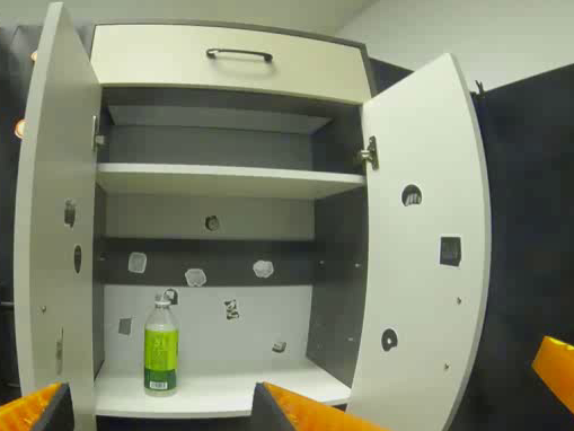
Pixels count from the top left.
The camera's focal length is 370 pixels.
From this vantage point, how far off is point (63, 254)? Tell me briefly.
The image puts point (63, 254) at a depth of 315 mm.
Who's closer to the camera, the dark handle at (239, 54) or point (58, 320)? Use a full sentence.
Of point (58, 320) and the dark handle at (239, 54), the one nearer the lens is point (58, 320).
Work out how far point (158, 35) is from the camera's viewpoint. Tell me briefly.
Judging by eye, point (158, 35) is 530 mm from the camera.
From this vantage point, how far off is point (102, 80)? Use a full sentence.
Relative to the camera, point (102, 80) sits at a depth of 489 mm.
